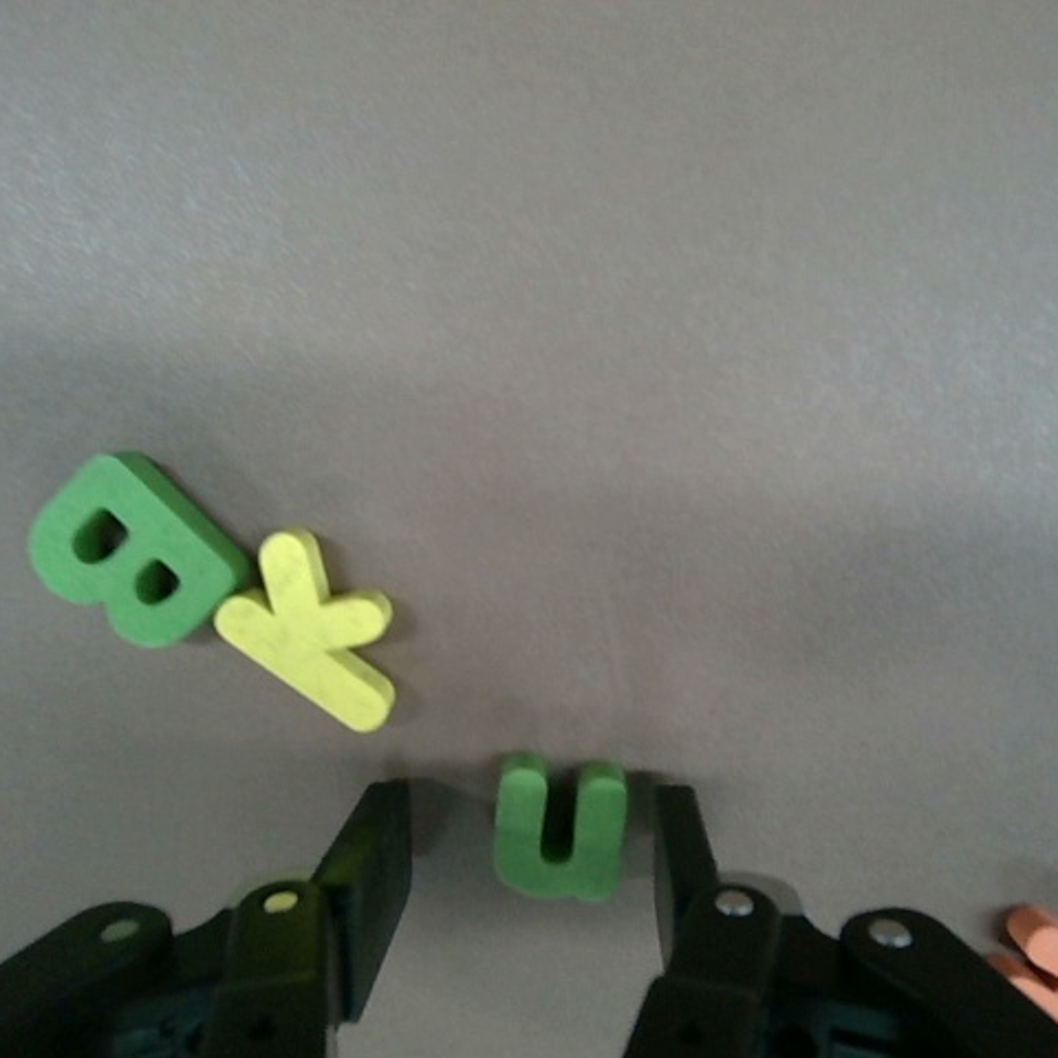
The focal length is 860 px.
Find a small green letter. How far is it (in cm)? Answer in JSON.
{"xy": [122, 541], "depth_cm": 14.9}
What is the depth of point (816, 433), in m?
0.150
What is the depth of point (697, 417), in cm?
14.9
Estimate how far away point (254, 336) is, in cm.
14.5
